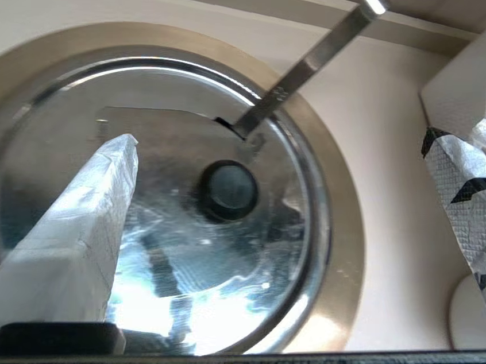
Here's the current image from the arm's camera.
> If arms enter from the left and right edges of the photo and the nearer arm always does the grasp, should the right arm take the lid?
no
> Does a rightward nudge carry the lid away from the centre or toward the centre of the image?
toward the centre
